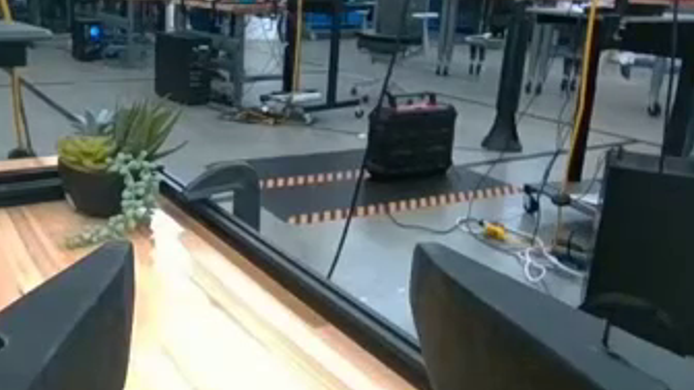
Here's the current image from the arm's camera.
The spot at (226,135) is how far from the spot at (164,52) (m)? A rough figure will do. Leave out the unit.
1.1
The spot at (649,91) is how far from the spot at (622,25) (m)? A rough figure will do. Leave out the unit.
3.1
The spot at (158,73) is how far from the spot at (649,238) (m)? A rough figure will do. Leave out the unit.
3.8
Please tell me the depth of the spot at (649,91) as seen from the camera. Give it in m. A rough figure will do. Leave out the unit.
5.4
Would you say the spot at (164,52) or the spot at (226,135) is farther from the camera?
spot at (164,52)
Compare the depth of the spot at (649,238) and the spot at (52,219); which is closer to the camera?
spot at (52,219)
